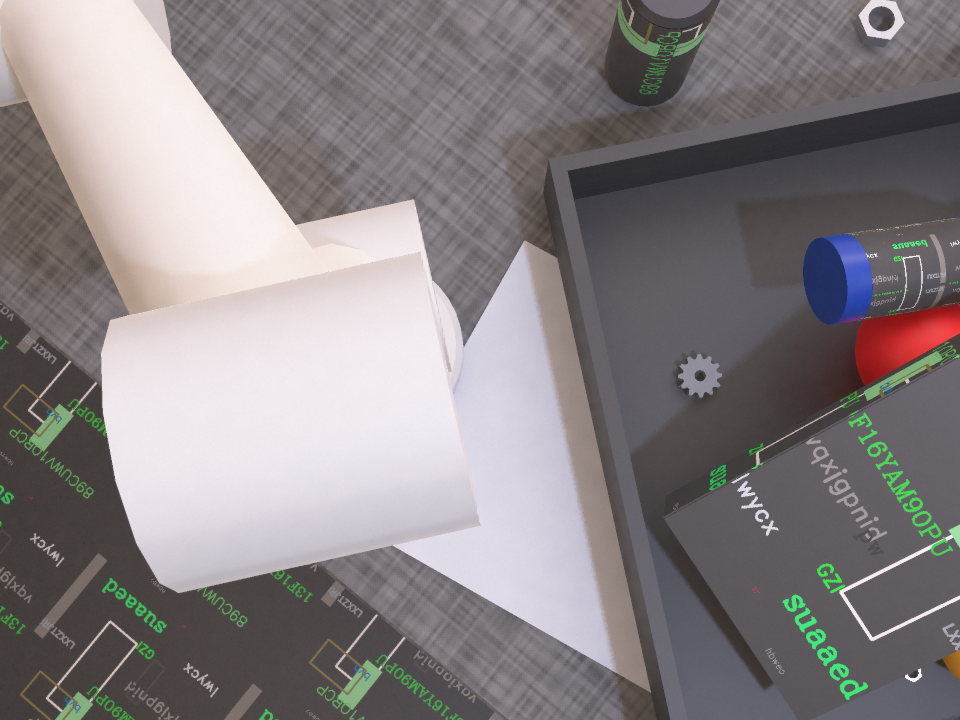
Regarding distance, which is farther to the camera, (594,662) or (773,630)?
(594,662)

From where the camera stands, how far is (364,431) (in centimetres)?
32.5

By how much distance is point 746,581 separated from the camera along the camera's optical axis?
67.1cm

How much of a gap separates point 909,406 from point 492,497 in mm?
254

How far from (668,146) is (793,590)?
0.855 feet

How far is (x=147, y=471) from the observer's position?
32.4 cm

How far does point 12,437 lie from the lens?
1.549 m

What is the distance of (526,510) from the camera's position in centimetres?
74.9

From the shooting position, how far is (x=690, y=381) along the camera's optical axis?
0.746 meters

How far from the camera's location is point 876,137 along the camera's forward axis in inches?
30.29

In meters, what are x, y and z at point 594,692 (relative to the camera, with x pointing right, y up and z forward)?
(0.070, -0.202, 0.736)

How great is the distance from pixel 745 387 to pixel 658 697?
0.196m

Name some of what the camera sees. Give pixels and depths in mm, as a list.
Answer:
- gear (707,376): 746 mm

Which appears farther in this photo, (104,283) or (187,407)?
(104,283)

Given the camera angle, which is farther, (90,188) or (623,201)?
(623,201)

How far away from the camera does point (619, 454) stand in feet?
2.223

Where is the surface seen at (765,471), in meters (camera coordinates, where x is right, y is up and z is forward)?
(0.154, -0.060, 0.653)

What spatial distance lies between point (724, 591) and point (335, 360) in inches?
16.17
